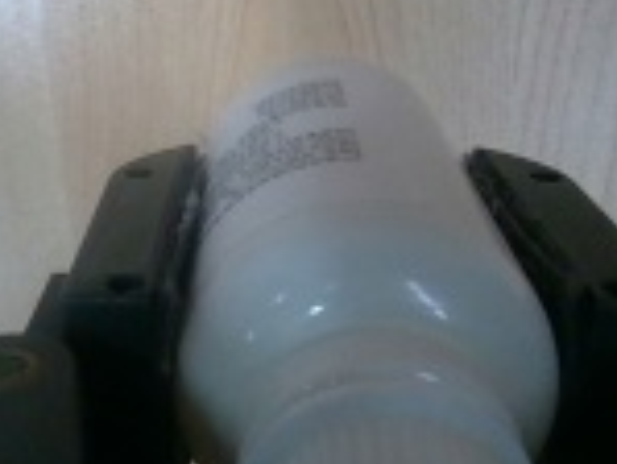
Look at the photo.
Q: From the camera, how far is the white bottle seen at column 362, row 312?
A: roughly 7.2 cm
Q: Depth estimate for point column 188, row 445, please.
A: roughly 8.0 cm
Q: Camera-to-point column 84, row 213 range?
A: roughly 18.3 cm
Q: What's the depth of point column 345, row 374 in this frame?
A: roughly 6.8 cm
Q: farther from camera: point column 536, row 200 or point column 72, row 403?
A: point column 536, row 200
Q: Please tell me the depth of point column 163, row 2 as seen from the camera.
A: roughly 16.5 cm
